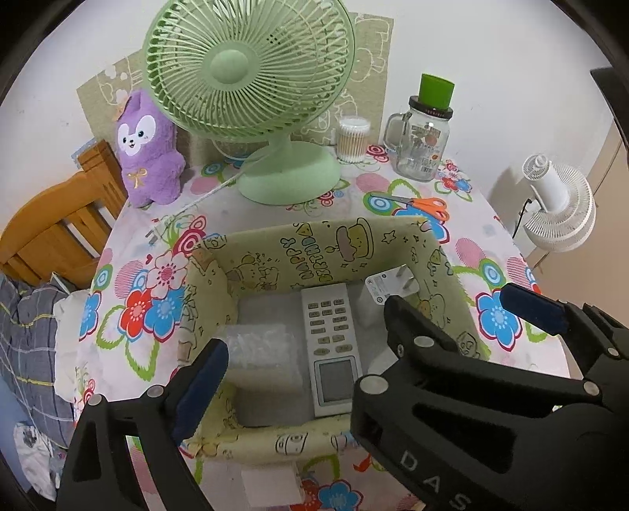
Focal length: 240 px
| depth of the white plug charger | 19.6 cm |
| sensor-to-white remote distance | 20.3 cm |
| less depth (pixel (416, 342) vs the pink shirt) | Not in view |
